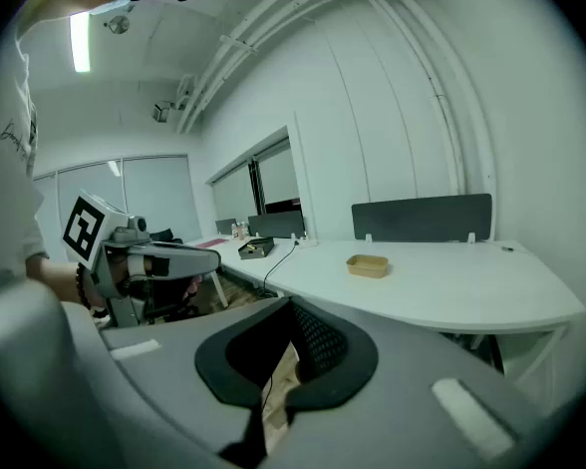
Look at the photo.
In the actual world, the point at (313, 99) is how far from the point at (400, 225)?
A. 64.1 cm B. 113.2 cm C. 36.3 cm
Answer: B. 113.2 cm
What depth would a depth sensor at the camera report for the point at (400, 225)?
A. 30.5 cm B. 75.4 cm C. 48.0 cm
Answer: B. 75.4 cm
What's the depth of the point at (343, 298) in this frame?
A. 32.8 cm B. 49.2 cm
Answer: B. 49.2 cm
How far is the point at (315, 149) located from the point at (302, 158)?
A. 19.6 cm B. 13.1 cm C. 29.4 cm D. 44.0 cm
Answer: B. 13.1 cm
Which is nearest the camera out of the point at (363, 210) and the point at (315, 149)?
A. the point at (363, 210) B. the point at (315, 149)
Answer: A. the point at (363, 210)
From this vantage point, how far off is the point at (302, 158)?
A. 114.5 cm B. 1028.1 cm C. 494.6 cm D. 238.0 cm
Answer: A. 114.5 cm
